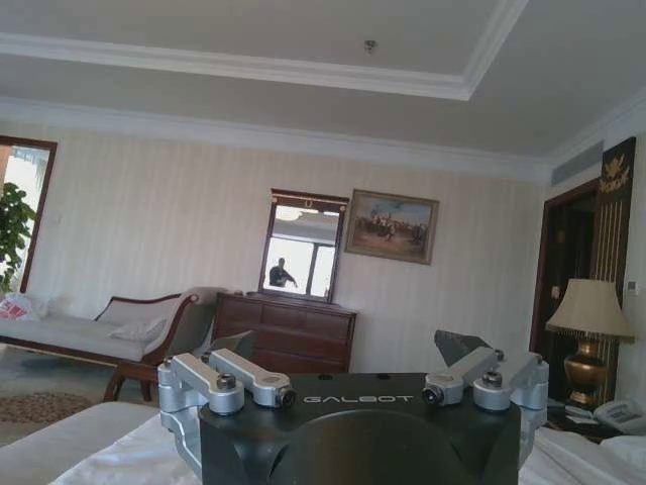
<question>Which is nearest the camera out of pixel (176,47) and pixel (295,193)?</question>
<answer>pixel (176,47)</answer>
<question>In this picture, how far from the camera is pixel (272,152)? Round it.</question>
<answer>13 feet</answer>
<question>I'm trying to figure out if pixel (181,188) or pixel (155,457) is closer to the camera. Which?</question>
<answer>pixel (155,457)</answer>
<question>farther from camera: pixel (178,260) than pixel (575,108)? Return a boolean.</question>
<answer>true</answer>
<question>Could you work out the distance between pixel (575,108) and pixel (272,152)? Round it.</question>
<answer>8 feet</answer>
